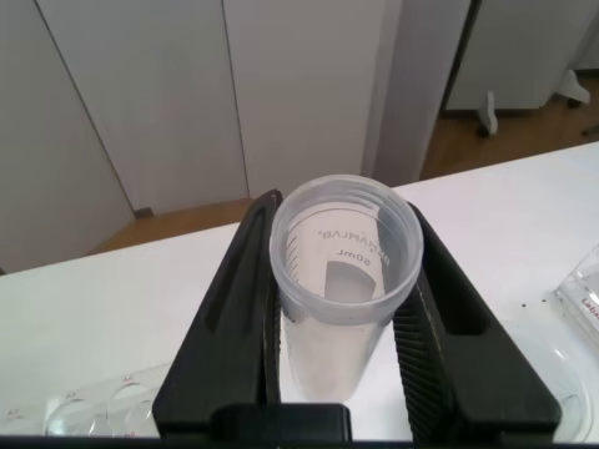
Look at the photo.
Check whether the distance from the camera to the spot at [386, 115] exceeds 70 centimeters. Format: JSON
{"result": true}
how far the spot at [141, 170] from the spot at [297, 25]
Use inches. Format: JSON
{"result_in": 25.3}
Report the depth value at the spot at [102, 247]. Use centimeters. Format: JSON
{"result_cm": 128.7}
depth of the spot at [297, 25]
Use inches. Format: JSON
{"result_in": 35.2}
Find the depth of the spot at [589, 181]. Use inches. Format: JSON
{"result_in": 18.8}
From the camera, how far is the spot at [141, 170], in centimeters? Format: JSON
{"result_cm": 122.2}
